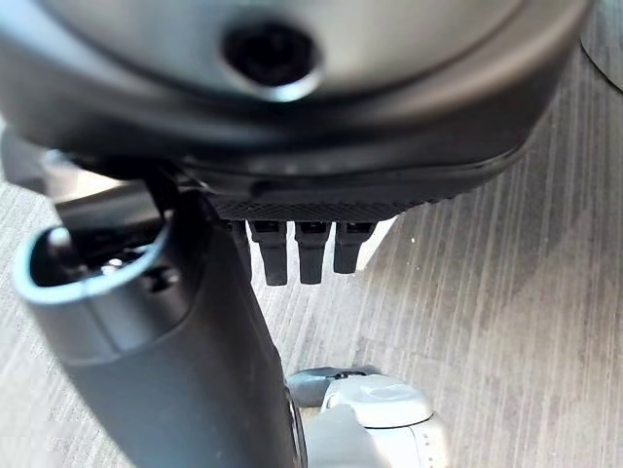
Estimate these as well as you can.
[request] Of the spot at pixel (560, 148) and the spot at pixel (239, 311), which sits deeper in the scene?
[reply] The spot at pixel (560, 148)
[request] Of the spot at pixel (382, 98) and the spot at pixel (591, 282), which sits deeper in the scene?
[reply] The spot at pixel (591, 282)
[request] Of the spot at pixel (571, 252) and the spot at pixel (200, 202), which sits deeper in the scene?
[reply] The spot at pixel (571, 252)
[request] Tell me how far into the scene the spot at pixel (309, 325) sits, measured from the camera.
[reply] 63.5 cm
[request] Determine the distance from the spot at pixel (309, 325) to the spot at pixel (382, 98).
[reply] 61.7 cm
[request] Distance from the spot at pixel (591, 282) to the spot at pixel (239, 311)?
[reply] 83.3 cm
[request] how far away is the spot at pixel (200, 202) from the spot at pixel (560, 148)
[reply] 90.3 cm
